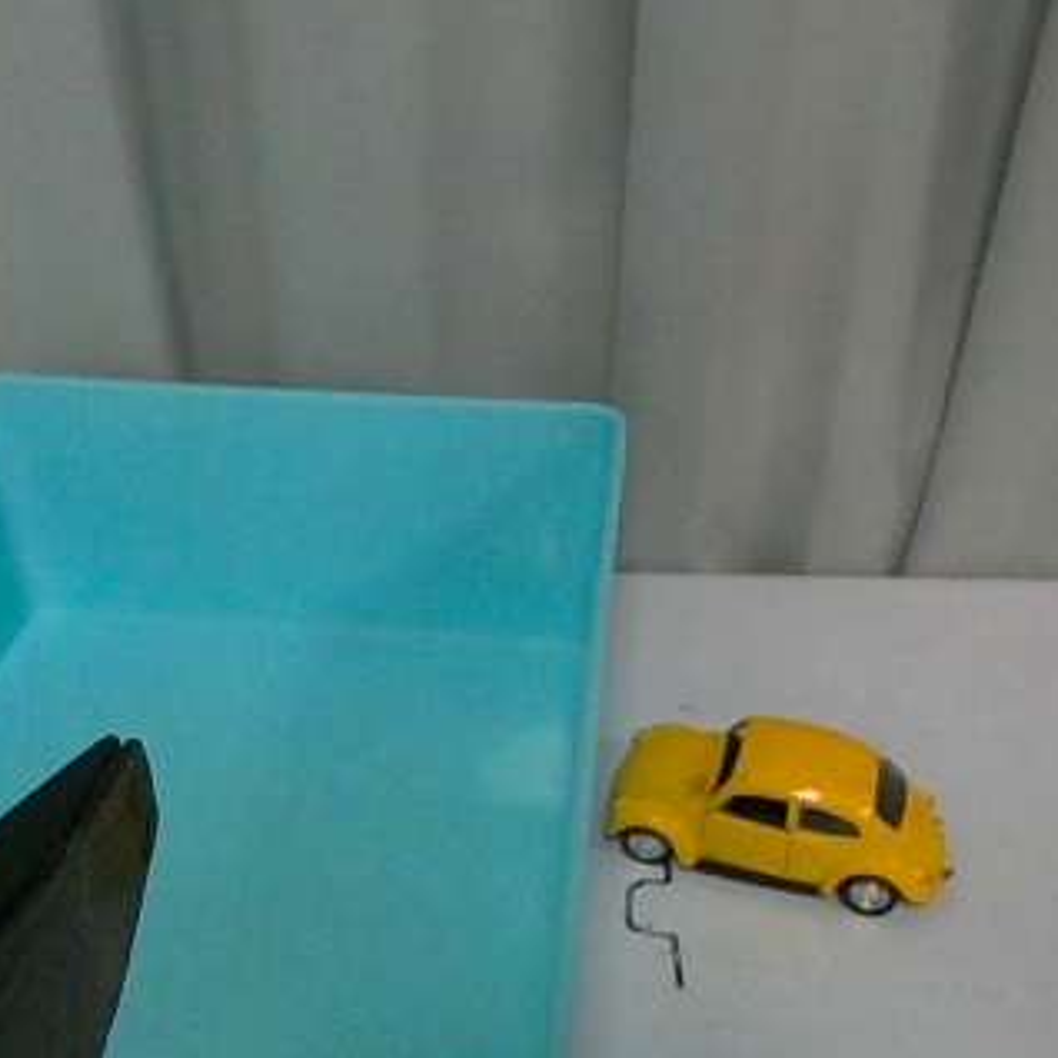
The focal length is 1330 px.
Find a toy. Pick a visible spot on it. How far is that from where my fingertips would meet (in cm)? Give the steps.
Where the fingertips would meet: at (660, 748), depth ≈ 10.2 cm
Toy: at (786, 800), depth ≈ 39.4 cm
Forward = object depth − fingertip depth = 39.4 − 10.2 = 29.2 cm
Right of the fingertips ≈ 6.3 cm
Down from the fingertips ≈ 7.7 cm
Straight-line distance = √(forward² + right² + down²) = √(29.2² + 6.3² + 7.7²) = 30.8 cm
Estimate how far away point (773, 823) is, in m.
0.398
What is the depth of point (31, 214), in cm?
46.0
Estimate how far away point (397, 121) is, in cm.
44.5
